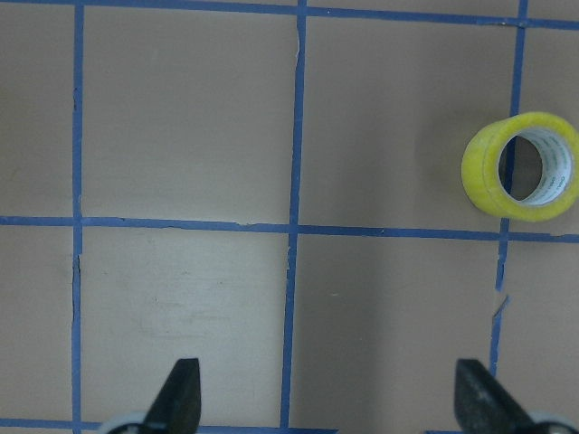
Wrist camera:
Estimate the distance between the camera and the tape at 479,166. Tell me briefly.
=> The camera is 43cm from the tape at 479,166.
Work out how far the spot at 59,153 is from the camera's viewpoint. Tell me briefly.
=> The spot at 59,153 sits about 46cm away.
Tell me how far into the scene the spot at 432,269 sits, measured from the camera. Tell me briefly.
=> Its depth is about 48cm.
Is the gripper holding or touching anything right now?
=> No, nothing
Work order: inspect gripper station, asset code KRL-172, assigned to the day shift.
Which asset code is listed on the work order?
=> KRL-172
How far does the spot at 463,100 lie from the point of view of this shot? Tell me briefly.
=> Around 47cm.
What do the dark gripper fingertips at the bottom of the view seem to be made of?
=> They look like they are made of black plastic or rubber.
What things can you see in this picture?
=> A yellowish tape roll, blue grid lines, gripper fingers
